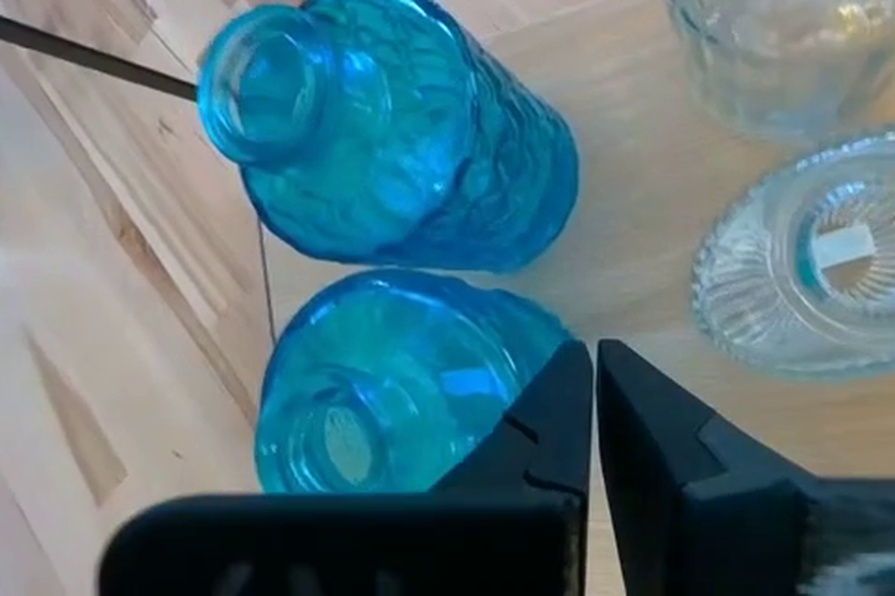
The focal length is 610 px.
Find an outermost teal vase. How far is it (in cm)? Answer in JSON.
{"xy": [401, 152], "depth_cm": 11.9}
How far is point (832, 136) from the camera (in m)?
0.18
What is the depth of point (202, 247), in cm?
31.2
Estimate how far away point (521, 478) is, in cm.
6.0
